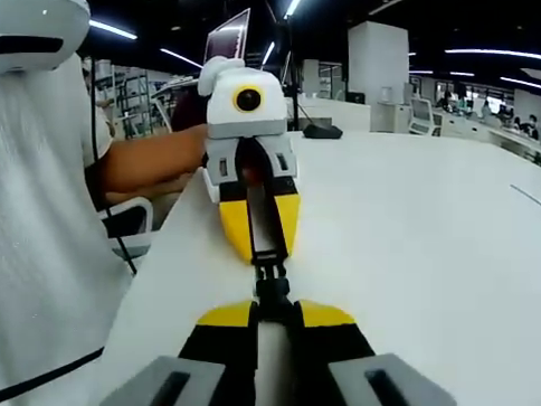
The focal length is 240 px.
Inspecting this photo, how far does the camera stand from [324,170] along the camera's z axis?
1.153 feet

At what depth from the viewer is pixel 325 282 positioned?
0.492 ft

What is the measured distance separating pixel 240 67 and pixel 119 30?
526.6cm

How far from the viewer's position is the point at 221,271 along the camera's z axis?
0.165m

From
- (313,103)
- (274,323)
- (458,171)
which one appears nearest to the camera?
(274,323)

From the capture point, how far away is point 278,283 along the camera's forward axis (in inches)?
5.50

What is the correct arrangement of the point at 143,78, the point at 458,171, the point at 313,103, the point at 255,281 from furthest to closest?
1. the point at 143,78
2. the point at 313,103
3. the point at 458,171
4. the point at 255,281

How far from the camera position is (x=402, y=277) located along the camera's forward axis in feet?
0.471

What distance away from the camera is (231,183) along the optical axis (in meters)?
0.197

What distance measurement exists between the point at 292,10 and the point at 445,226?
491.5 centimetres

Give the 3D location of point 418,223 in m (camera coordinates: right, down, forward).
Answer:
(0.149, 0.021, 0.205)

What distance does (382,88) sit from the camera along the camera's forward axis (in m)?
3.884

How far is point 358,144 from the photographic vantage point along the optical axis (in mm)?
504

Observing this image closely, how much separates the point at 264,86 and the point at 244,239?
5.31 inches

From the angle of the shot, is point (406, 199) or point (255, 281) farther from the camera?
point (406, 199)

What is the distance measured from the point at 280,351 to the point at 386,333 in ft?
0.197

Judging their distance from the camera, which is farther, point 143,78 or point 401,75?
point 143,78

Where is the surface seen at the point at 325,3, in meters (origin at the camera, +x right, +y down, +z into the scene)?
(1.045, -3.896, 3.306)

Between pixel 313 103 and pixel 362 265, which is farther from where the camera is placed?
pixel 313 103

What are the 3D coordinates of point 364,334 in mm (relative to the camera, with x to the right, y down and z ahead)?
(52, 74, 109)

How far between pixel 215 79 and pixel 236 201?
0.126m

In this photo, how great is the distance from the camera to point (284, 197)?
0.626 feet

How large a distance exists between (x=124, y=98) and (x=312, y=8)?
4.554m
